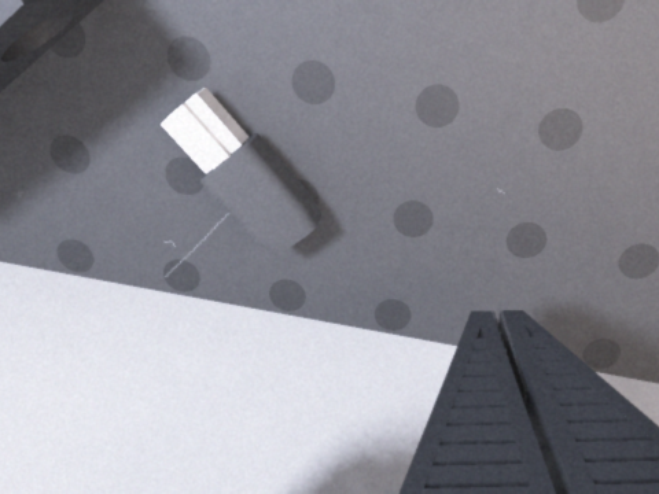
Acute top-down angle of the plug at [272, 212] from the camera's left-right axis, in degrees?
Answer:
50 degrees
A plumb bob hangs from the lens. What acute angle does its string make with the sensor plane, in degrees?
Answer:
62 degrees
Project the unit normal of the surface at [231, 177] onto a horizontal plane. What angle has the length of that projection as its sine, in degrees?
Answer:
0 degrees
